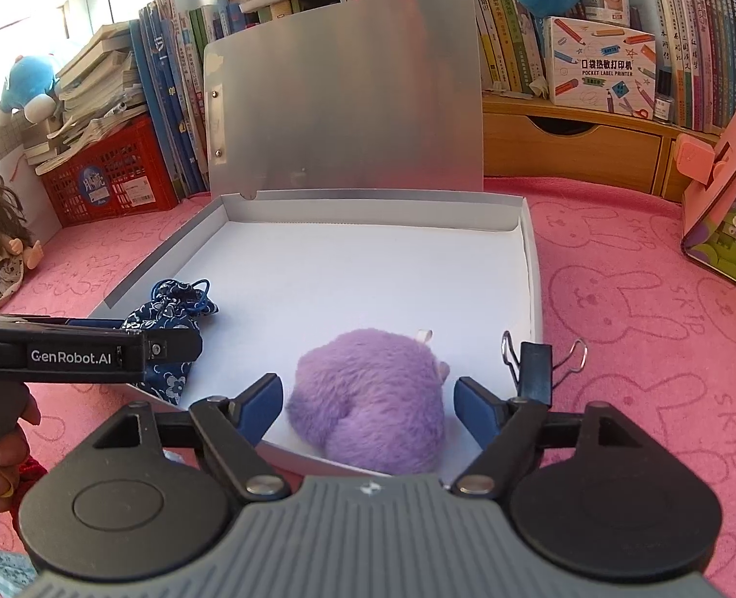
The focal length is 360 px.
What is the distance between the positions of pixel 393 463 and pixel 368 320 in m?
0.108

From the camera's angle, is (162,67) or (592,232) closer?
(592,232)

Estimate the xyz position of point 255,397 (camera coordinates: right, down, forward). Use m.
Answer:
(-0.036, 0.031, 0.109)

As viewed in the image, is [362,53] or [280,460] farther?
[362,53]

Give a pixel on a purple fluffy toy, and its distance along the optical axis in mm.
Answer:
[371,398], 146 mm

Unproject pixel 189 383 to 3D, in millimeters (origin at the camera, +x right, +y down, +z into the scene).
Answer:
(-112, 53, 203)

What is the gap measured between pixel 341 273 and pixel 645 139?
0.336 metres

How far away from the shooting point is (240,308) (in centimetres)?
25.1

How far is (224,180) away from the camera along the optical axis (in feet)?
1.278

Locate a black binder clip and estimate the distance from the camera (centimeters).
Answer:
[536,368], 14.0 centimeters

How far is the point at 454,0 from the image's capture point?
24.0 centimetres

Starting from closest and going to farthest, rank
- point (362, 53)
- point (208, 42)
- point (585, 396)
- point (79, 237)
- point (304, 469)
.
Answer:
point (304, 469) < point (585, 396) < point (362, 53) < point (208, 42) < point (79, 237)

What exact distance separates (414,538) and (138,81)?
0.533 m

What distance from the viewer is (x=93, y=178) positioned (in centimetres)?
44.9

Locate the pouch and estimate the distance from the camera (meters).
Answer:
[172,315], 0.210 meters

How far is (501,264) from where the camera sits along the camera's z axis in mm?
243

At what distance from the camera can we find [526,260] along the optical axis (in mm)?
216

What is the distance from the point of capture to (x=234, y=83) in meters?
0.339

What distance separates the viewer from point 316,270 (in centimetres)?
27.1

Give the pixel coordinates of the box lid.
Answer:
[347, 92]

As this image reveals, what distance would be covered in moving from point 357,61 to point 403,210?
0.531 feet
